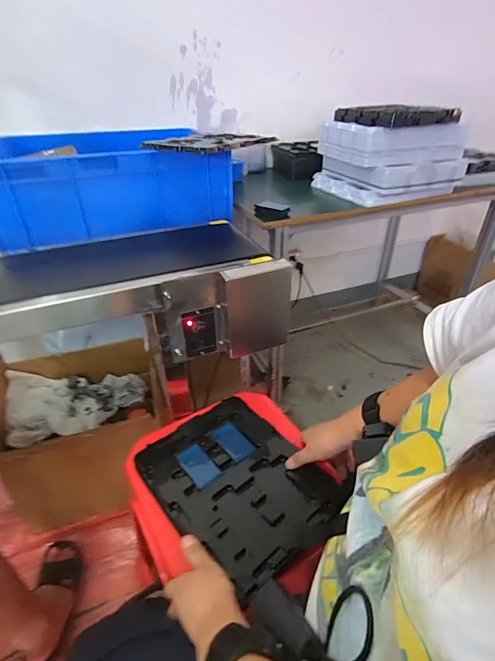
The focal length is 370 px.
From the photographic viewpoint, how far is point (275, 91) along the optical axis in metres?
1.395

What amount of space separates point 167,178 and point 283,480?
676 mm

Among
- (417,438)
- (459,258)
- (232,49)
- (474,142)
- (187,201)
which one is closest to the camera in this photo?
(417,438)

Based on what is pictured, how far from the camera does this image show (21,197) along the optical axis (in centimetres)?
77.1

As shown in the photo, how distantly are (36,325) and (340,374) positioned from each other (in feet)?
3.815

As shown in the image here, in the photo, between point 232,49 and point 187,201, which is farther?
point 232,49

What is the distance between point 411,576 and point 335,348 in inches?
59.78

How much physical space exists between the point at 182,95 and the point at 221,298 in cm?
88.3

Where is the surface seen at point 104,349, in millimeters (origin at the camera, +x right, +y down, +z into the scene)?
(-419, 56, 1071)

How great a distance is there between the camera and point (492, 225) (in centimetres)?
135.0

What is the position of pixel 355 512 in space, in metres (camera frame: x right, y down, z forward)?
(0.096, 0.162, 0.325)

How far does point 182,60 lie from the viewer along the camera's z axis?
3.613ft

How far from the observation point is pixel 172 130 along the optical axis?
1.225 m

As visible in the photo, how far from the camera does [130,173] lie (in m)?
0.810

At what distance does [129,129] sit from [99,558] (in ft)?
4.257

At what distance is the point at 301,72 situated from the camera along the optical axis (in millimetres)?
1325

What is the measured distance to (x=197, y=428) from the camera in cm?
64.5

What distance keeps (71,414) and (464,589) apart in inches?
37.47

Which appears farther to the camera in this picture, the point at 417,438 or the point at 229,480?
the point at 229,480

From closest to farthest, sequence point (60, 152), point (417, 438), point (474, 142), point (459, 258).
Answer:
point (417, 438), point (60, 152), point (474, 142), point (459, 258)

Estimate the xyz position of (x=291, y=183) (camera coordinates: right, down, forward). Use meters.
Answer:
(0.151, -0.502, 1.251)

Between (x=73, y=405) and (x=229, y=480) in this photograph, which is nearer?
(x=229, y=480)

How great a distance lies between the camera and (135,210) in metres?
0.859
